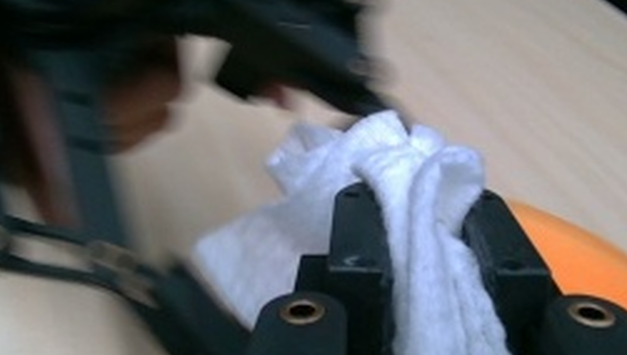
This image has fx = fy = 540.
Of the spot at (620,48) and the spot at (23,353), which one is farther from the camera? The spot at (620,48)
Find the depth of the spot at (585,96). 0.400 m
For the spot at (330,281) and the spot at (113,58), whose distance to the camera is larger? The spot at (113,58)
Depth ordering question: the spot at (340,166) in front of the spot at (51,286) relative to the camera? Yes
